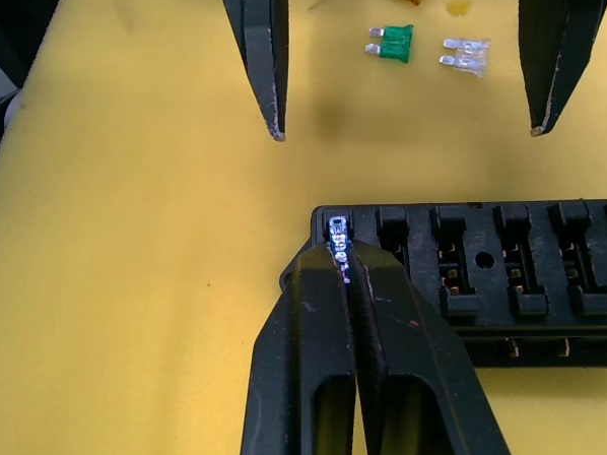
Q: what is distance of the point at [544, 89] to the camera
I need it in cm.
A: Approximately 11.2 cm.
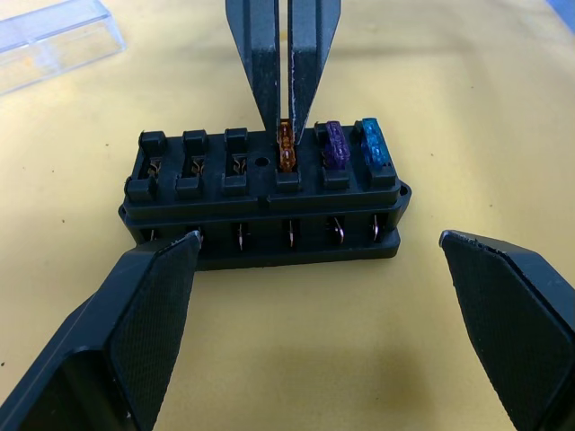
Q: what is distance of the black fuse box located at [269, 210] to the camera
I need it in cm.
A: Approximately 11.7 cm.
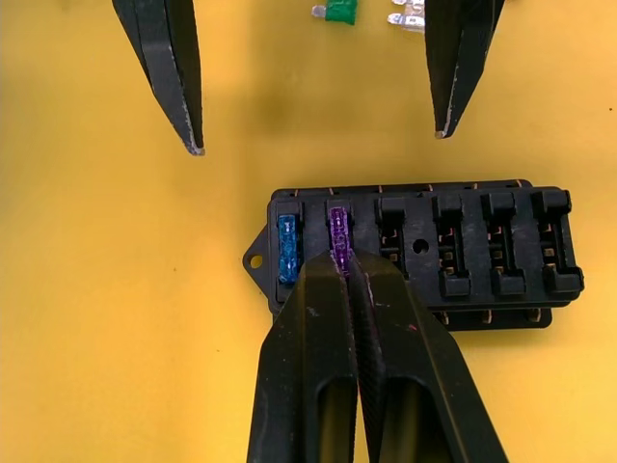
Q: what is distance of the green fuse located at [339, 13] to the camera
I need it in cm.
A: Approximately 15.0 cm.
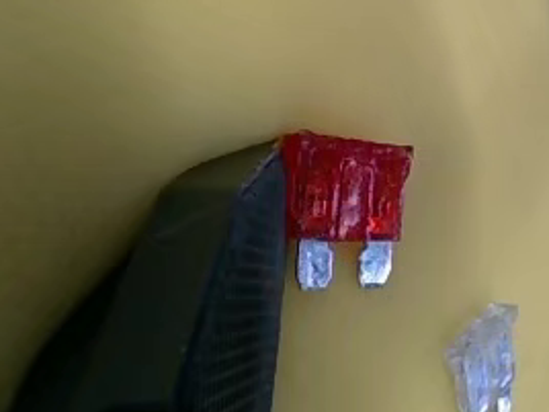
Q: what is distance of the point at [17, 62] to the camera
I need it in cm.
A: Approximately 6.7 cm.
